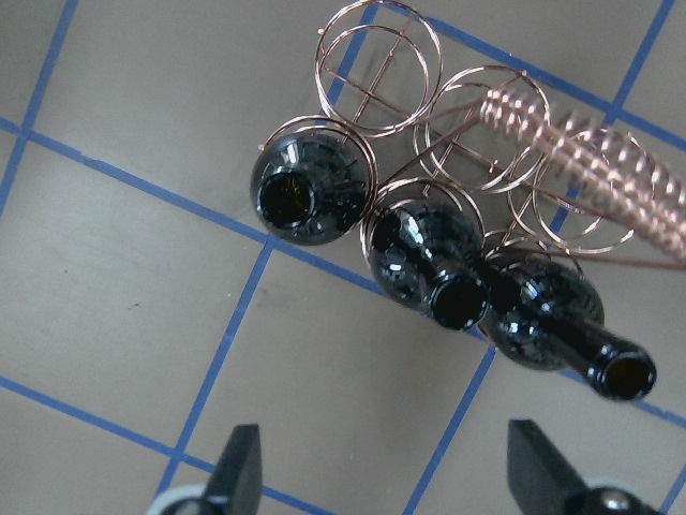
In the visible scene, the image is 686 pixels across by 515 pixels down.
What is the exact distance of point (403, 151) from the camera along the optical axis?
0.45 meters

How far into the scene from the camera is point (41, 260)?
470 millimetres

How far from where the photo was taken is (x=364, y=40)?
0.44 meters

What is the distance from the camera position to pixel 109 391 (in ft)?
1.60

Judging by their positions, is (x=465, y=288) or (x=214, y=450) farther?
(x=214, y=450)

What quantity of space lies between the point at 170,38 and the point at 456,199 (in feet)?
0.96

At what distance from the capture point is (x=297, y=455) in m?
0.50

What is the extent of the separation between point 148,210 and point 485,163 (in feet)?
1.03

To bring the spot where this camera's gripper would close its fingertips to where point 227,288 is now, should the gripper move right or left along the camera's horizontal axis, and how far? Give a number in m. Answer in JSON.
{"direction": "left", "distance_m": 0.127}

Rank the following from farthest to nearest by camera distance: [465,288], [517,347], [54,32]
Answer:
1. [54,32]
2. [517,347]
3. [465,288]

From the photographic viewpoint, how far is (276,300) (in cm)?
47.4

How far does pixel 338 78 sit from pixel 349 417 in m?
0.32

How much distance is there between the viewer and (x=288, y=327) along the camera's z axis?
477 millimetres

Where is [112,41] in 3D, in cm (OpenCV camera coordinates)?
(-21.2, -19.0, 44.0)

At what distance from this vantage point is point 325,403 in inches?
19.25

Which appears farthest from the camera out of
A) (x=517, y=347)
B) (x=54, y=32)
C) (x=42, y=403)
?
(x=42, y=403)

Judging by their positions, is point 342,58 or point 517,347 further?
point 342,58

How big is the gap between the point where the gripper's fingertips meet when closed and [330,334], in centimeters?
32.0

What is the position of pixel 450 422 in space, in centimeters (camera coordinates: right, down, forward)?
(10.0, 16.6, 49.0)

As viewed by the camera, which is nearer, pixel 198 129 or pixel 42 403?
pixel 198 129

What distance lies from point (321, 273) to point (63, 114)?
27.5 cm

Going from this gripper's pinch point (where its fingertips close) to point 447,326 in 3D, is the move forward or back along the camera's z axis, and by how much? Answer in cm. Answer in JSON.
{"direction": "forward", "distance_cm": 6.8}

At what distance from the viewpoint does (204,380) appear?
486mm

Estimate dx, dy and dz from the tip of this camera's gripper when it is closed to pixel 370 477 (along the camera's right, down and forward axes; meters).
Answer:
(0.010, 0.166, 0.341)

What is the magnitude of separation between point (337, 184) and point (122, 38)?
0.29 metres

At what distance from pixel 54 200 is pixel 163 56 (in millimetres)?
168

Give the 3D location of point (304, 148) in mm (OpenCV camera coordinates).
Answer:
(-26, -61, 285)
